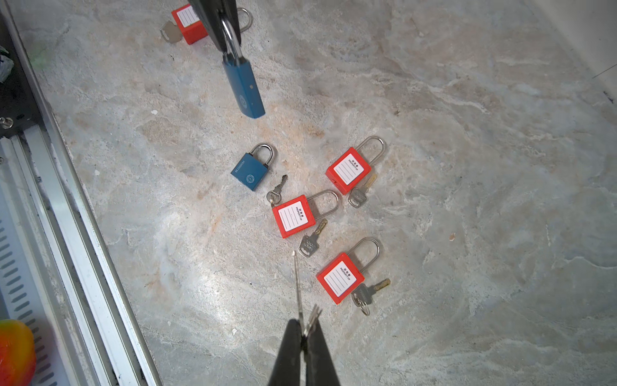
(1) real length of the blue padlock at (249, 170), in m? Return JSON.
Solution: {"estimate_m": 0.065}
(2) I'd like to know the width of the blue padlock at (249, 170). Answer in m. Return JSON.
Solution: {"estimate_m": 0.037}
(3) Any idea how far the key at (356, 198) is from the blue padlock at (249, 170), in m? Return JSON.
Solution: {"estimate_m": 0.148}
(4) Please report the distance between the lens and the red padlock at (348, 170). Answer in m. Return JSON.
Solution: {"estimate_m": 0.281}
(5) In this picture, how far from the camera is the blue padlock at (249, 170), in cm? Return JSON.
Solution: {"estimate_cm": 28.7}
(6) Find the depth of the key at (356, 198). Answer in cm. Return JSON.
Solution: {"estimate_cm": 29.4}
